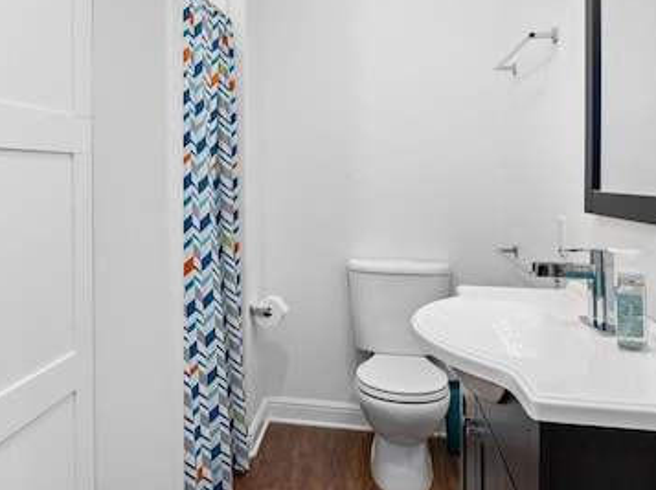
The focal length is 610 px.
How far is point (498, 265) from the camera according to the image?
8.98 feet

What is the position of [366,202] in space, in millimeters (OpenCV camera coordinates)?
(162, -196, 2755)

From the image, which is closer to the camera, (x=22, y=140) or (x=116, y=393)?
(x=22, y=140)

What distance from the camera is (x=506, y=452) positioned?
1.19 meters

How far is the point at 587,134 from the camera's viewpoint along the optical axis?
175 cm

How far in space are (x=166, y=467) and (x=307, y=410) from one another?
1.37 metres

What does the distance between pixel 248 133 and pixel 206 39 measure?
618 mm

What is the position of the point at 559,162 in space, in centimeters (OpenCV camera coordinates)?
(72, -27, 202)

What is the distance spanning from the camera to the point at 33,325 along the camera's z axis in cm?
123

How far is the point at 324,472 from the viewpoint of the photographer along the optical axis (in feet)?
7.98

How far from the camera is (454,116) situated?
2.69 m

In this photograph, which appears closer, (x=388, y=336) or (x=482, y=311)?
(x=482, y=311)

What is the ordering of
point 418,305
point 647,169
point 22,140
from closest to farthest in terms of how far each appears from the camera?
point 22,140 → point 647,169 → point 418,305

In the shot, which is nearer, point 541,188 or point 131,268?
point 131,268

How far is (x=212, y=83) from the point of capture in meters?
2.00

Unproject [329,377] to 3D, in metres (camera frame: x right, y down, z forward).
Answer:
(-0.01, 0.59, 2.84)

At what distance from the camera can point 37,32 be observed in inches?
46.9

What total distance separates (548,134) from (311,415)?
1584 millimetres

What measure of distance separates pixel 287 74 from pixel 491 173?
0.99m

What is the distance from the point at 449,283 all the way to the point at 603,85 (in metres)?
1.17

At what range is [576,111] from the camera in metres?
1.88

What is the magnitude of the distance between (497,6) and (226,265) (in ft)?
5.27

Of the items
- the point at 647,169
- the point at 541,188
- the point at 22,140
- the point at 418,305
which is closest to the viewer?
the point at 22,140
